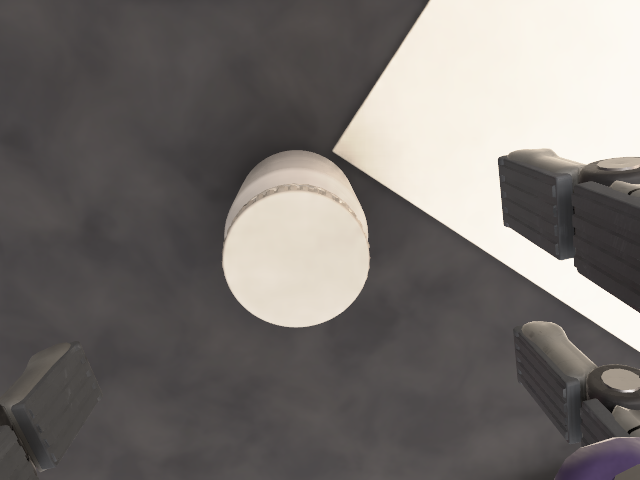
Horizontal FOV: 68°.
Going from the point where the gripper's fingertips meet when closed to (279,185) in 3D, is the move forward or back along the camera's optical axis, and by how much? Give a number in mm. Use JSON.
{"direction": "forward", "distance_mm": 30}

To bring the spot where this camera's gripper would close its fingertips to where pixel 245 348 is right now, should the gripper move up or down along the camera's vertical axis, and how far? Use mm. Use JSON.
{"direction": "down", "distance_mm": 38}

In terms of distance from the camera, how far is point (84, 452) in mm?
294

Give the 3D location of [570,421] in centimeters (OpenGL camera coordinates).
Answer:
(6.5, -4.7, -12.4)

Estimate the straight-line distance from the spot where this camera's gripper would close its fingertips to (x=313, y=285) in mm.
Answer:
33

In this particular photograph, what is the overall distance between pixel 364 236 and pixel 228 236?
0.05m

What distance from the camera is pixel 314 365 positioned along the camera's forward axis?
0.28 m

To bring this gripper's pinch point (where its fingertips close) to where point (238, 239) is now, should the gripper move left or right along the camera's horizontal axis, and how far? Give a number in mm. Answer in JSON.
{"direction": "left", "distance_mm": 22}

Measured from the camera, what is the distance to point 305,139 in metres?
0.24

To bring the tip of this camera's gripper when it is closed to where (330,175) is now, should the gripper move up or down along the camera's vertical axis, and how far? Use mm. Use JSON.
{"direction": "up", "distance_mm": 51}

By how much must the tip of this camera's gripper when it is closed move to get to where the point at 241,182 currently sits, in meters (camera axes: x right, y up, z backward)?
(-0.033, 0.054, -0.099)

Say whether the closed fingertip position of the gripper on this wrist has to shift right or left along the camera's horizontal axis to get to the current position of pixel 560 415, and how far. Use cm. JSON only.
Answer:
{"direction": "right", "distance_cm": 7.0}

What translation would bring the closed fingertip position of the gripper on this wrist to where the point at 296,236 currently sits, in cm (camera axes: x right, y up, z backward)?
(-0.2, 2.6, -2.6)

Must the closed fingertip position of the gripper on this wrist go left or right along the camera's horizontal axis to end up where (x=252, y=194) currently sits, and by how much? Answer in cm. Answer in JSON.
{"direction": "left", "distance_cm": 1.9}

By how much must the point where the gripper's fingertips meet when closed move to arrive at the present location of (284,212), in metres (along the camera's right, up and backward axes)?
(-0.006, 0.035, -0.022)

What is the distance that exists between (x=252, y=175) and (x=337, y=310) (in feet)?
0.24

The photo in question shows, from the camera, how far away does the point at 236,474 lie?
304mm

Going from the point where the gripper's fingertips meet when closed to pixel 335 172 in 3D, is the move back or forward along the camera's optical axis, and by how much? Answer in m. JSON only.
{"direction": "forward", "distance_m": 0.064}

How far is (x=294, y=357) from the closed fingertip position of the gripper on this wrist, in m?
0.14

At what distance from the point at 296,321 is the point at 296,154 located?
0.08 metres
